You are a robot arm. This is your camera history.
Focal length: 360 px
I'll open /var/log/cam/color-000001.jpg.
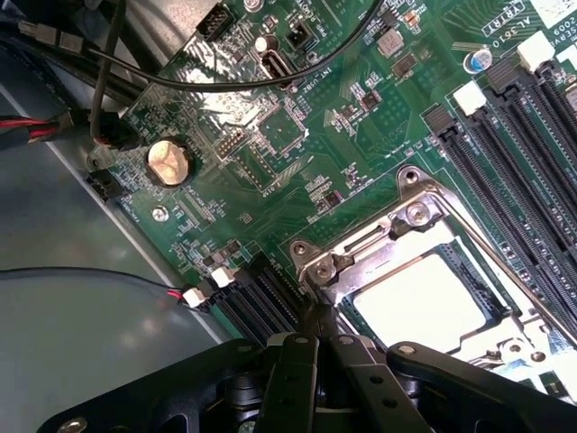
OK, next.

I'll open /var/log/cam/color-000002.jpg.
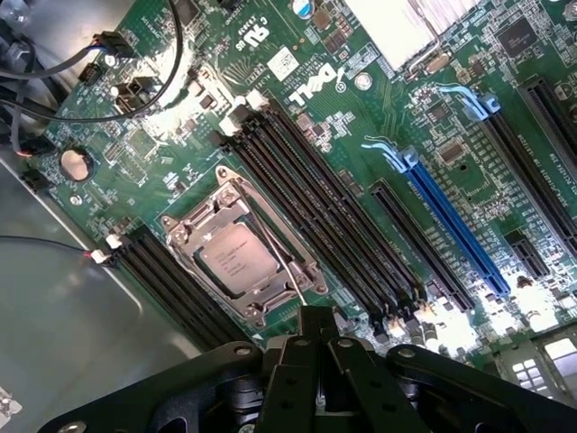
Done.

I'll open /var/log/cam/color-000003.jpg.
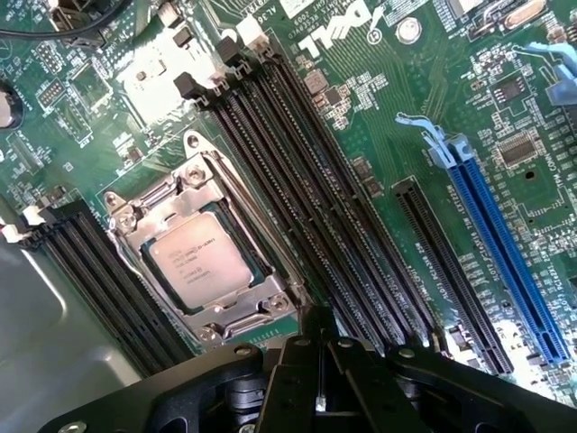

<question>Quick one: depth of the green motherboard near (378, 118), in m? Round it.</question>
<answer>0.13 metres</answer>
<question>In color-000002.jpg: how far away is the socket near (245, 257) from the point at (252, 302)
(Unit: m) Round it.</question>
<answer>0.03 metres</answer>
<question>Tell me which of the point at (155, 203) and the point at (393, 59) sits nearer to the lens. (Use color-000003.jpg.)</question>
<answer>the point at (393, 59)</answer>
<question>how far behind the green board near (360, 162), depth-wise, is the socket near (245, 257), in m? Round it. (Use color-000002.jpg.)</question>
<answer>0.03 metres</answer>
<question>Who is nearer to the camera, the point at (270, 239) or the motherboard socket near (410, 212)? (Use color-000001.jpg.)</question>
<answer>the motherboard socket near (410, 212)</answer>
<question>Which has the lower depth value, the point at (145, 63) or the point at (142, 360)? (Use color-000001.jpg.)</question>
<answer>the point at (142, 360)</answer>
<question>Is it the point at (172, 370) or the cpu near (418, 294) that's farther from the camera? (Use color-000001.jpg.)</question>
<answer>the cpu near (418, 294)</answer>
